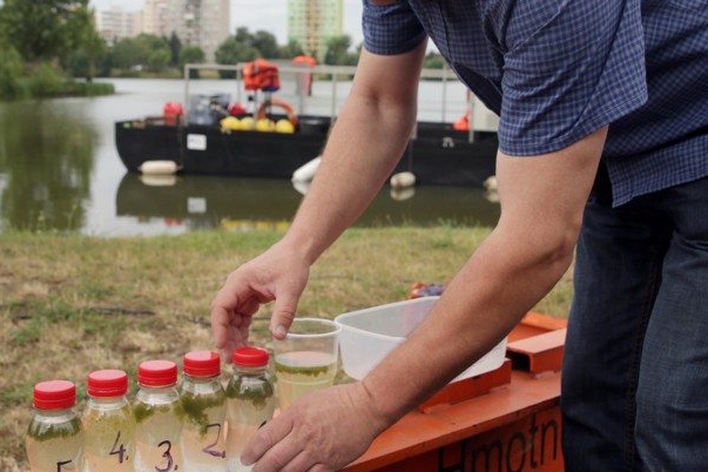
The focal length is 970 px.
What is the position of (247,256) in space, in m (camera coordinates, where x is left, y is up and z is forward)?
(0.63, -0.12, 5.78)

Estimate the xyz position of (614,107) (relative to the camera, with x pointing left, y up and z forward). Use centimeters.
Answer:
(-37, 18, 134)

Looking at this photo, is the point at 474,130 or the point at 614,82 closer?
the point at 614,82

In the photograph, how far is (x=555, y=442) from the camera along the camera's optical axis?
2.27 meters

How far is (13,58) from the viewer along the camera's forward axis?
49.9 m

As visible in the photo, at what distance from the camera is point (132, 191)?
15.4 metres

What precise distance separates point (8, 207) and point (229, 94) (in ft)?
33.3

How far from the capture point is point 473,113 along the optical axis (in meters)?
18.6

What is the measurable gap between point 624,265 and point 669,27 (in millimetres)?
540

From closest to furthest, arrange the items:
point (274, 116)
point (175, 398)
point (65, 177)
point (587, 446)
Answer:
point (175, 398) → point (587, 446) → point (65, 177) → point (274, 116)

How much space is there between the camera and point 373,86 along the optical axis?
201 cm

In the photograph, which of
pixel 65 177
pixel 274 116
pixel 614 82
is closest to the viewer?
pixel 614 82

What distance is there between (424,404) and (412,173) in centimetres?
1509

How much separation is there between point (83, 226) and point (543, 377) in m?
9.32

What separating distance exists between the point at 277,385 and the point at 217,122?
17090 millimetres

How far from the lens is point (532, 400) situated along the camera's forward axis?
6.85 feet

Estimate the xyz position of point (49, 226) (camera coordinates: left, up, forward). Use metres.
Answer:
(3.38, 0.12, 10.78)

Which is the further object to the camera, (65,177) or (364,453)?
(65,177)

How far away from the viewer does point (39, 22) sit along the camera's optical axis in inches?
2143

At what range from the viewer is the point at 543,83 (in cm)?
132

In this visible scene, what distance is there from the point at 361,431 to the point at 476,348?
221 millimetres

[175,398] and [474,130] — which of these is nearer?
[175,398]

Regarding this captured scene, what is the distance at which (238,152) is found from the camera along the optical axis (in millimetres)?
17355
